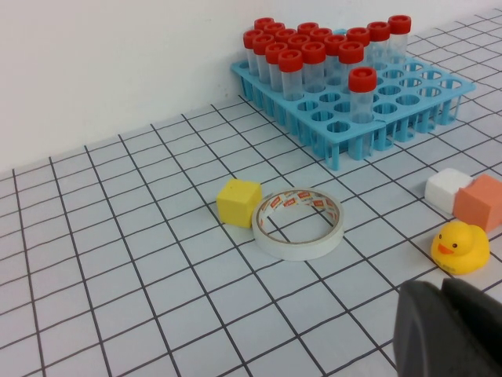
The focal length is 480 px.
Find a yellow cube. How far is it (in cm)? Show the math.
Pixel: (239, 196)
Edge pixels: (233, 224), (243, 181)
Size in pixels = √((243 − 233)² + (224 − 181)²) = 44 px
Actual size ≈ 4.6 cm
Distance = focal length × actual size / size in pixels = 480 × 4.6 / 44 = 50.2 cm
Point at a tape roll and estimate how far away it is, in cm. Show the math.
Pixel: (312, 249)
Edge pixels: (252, 224), (342, 224)
Size in pixels = 342 − 252 = 90 px
Actual size ≈ 8.8 cm
Distance = focal length × actual size / size in pixels = 480 × 8.8 / 90 = 46.9 cm
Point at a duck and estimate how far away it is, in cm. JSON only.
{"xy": [460, 245], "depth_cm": 39.8}
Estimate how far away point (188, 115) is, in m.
0.716
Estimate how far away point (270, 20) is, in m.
0.690
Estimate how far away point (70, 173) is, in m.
0.615
